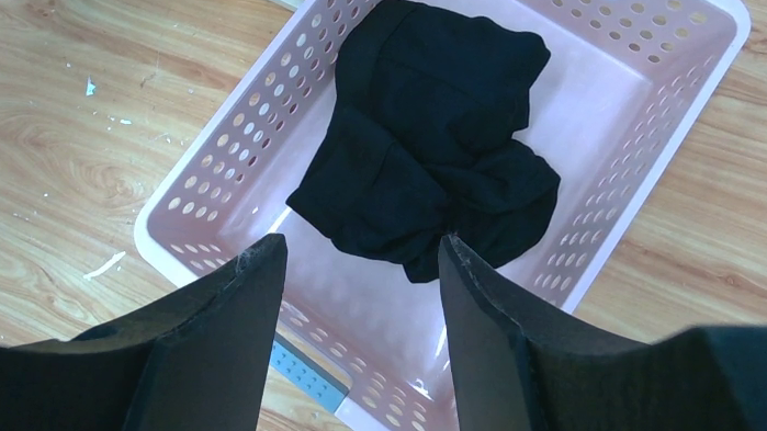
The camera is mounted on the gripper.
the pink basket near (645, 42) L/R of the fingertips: right
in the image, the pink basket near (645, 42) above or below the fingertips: above
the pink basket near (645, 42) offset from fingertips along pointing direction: 0.183 m
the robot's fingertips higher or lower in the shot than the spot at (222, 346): higher
